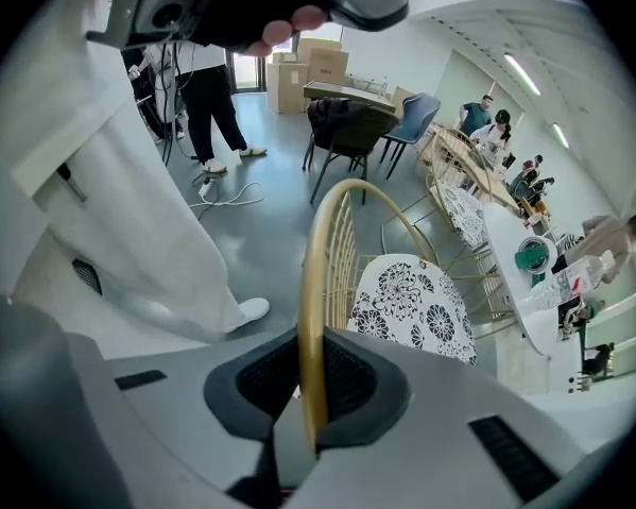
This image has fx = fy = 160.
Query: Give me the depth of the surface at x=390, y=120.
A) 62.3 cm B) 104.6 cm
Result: A
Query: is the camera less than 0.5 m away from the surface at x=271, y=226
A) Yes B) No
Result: B
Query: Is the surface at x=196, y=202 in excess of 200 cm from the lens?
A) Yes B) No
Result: B
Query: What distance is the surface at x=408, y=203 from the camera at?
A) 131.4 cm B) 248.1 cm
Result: A
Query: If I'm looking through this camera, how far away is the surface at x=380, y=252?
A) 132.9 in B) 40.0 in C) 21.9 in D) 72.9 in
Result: B
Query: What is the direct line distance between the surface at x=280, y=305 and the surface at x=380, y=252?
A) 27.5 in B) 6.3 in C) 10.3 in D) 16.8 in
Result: A
